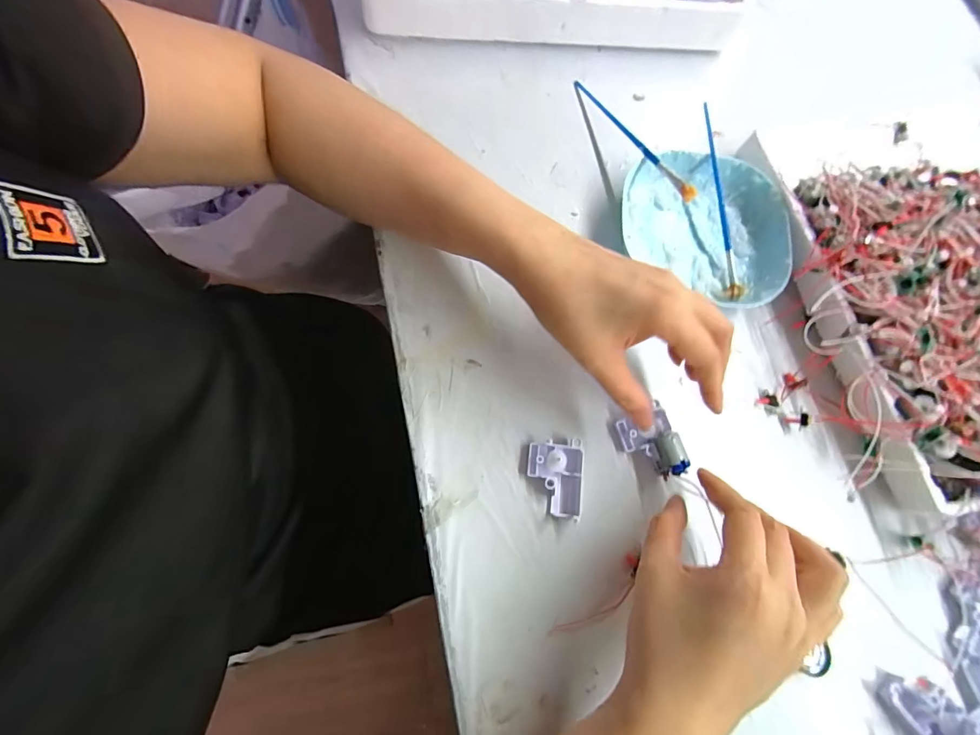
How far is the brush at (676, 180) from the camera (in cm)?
35.2
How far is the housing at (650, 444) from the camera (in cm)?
29.5
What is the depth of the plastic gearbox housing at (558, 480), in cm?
28.5
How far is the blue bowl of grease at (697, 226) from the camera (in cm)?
33.8
